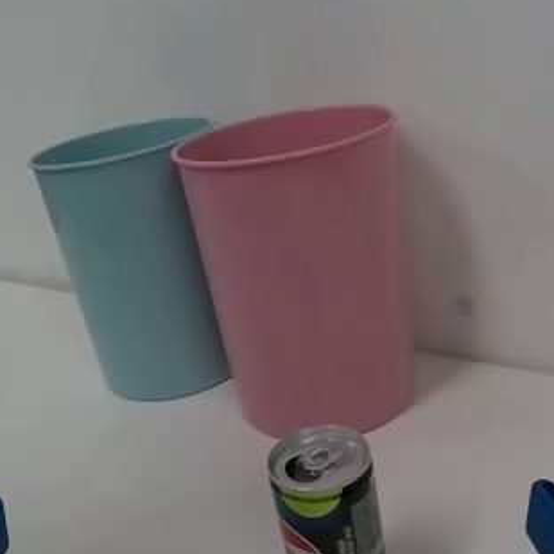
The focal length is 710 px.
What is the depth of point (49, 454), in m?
0.587
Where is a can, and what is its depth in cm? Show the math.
Pixel: (325, 493)
Opposite edges: (284, 540), (380, 525)
Size in pixels = √((380 - 284)² + (540 - 525)²) = 97 px
Actual size ≈ 4.8 cm
Depth = focal length × actual size / size in pixels = 710 × 4.8 / 97 = 35.1 cm
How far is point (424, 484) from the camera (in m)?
0.471
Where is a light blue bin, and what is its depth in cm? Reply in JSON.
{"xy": [126, 230], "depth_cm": 56.5}
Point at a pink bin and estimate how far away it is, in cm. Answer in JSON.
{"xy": [302, 242], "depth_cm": 46.8}
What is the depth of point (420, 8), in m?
0.502
